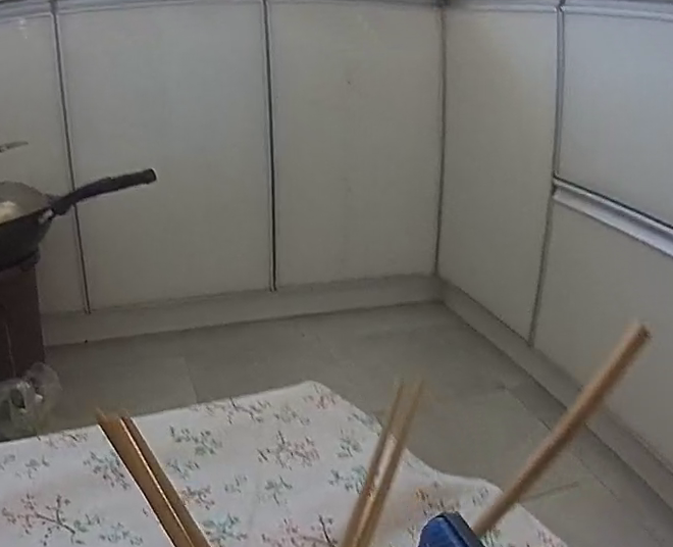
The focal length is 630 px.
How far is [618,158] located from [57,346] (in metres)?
1.141

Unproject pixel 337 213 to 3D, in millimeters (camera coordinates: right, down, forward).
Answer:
(3, -129, 1371)

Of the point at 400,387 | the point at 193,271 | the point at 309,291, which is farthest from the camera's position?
the point at 309,291

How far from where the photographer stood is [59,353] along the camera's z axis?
1.213 m

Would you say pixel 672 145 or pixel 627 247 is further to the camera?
pixel 627 247

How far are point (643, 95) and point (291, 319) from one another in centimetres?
90.6

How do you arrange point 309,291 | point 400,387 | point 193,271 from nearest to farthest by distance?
point 400,387 < point 193,271 < point 309,291

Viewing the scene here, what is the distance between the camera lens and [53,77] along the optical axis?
104.8 centimetres

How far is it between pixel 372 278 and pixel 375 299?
5.6cm

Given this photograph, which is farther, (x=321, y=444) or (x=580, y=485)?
(x=580, y=485)

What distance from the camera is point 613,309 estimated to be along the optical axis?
96.2 cm

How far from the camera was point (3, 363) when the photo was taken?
0.932 m

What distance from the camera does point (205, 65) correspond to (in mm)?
1156

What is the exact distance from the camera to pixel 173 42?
3.665 feet

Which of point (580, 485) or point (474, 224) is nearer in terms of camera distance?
point (580, 485)

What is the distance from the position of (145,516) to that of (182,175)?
2.842ft

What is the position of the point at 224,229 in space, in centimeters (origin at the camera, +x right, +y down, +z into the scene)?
(-22.8, -9.3, 128.7)

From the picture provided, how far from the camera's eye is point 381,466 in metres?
0.306

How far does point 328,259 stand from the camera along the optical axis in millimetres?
1405

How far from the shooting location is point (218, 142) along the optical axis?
121.6 cm

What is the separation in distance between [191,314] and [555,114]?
0.849 meters

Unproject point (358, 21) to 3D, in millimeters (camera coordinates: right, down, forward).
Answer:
(68, -517, 1236)

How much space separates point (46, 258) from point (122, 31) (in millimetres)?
479
